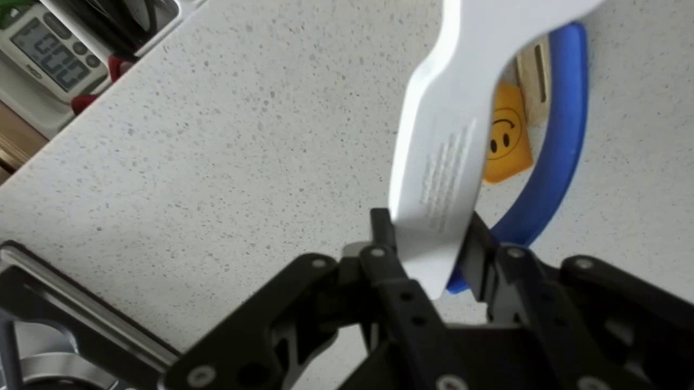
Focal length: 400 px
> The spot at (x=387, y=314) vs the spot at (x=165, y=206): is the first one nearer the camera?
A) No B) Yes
B) Yes
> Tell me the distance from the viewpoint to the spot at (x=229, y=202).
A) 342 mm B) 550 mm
A) 342 mm
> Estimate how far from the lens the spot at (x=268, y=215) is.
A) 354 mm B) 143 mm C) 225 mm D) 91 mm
A) 354 mm
